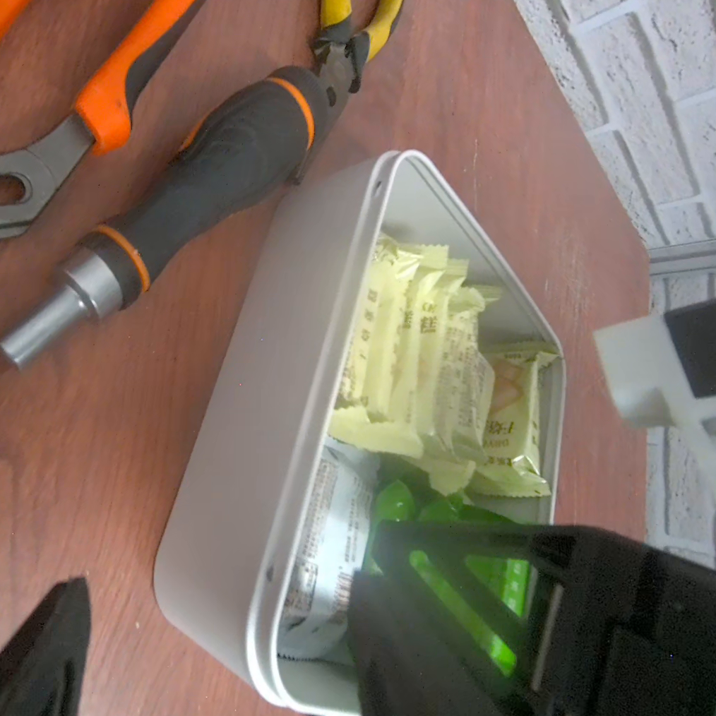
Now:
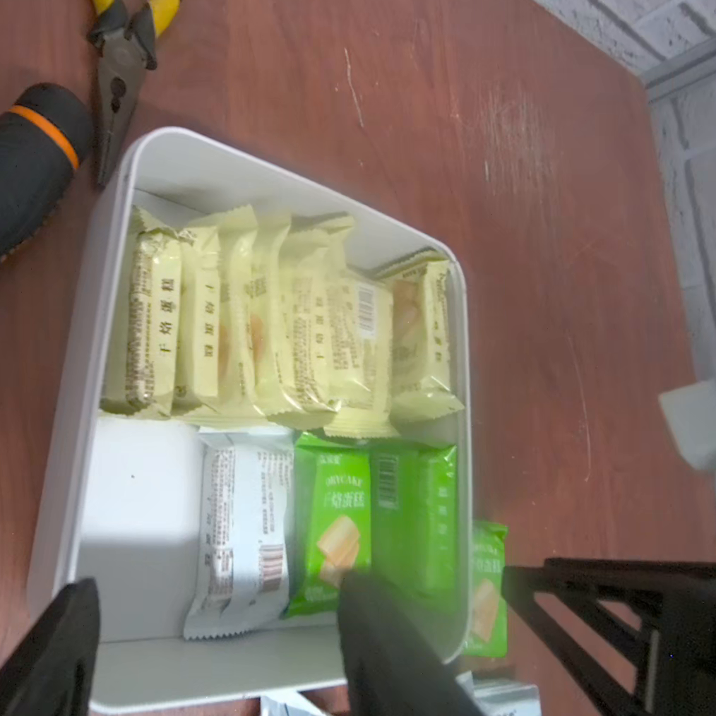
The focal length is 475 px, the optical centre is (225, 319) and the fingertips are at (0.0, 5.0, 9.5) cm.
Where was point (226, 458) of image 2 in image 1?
[330, 471]
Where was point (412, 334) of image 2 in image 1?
[509, 412]
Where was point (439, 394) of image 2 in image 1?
[530, 475]
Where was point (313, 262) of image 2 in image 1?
[464, 318]
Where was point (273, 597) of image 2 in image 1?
[334, 630]
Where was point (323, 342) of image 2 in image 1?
[454, 395]
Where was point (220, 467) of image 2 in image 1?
[324, 479]
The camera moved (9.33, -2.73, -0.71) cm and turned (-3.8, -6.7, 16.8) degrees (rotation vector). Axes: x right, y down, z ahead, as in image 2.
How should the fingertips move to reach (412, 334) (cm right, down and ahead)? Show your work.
Same point in image 1: (509, 412)
Lens distortion: small
With the camera's turn undone = (509, 412) rotated by (3.8, 6.7, -16.8) degrees = (600, 286)
Parallax in x = 600 - 412 = 188 px
Pixels from centre = 600 - 225 = 375 px
Depth = (focal length * move right - pixels from centre * move ahead) / parallax = (475 * 9.33 - 375 * (-0.71)) / 188 = (4431.75 - (-266.25)) / 188 = 4698 / 188 = 25.0 cm
Right of the camera = (x - centre x) * depth / focal length = (412 - 225) * 25.0 / 475 = 9.8 cm
Down from the camera = (y - centre y) * depth / focal length = (334 - 319) * 25.0 / 475 = 0.8 cm
From the fingertips = (right, down, depth) - fingertips = (9.8, 0.8, 25.0) - (0.0, 5.0, 9.5) = (9.8, -4.2, 15.5) cm
Would closing now pinch that exact spot? no
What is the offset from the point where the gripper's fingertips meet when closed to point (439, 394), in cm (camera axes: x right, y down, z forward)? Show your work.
Same point in image 1: (530, 475)
Lens distortion: small
With the camera's turn undone = (530, 475) rotated by (3.8, 6.7, -16.8) degrees = (641, 344)
Parallax in x = 641 - 439 = 202 px
Pixels from centre = 641 - 225 = 416 px
Depth = (focal length * move right - pixels from centre * move ahead) / parallax = (475 * 9.33 - 416 * (-0.71)) / 202 = (4431.75 - (-295.36)) / 202 = 4727.11 / 202 = 23.4 cm
Right of the camera ≈ 10.5 cm
Down from the camera ≈ 3.4 cm
From the fingertips = (right, down, depth) - fingertips = (10.5, 3.4, 23.4) - (0.0, 5.0, 9.5) = (10.5, -1.6, 13.9) cm
Would closing now pinch that exact spot? no
